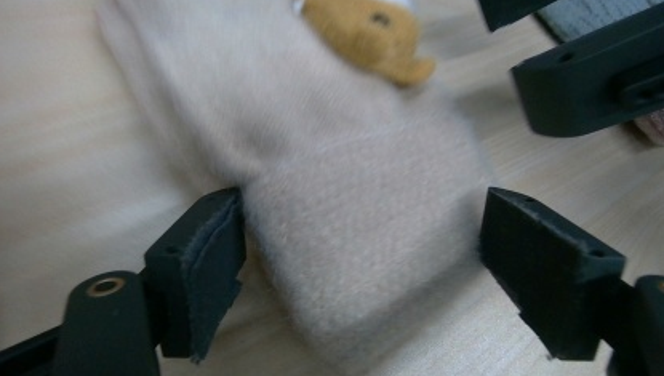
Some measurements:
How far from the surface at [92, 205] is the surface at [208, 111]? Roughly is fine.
Just about 5 cm.
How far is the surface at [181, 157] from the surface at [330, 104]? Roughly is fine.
The distance is about 5 cm.
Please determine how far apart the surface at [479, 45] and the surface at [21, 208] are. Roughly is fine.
approx 21 cm
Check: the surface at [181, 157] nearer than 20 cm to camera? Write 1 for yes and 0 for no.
1
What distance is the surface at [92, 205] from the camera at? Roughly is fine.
Roughly 11 cm from the viewpoint.
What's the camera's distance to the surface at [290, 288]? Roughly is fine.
It's roughly 9 cm from the lens.
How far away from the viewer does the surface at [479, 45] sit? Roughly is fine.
Roughly 19 cm.
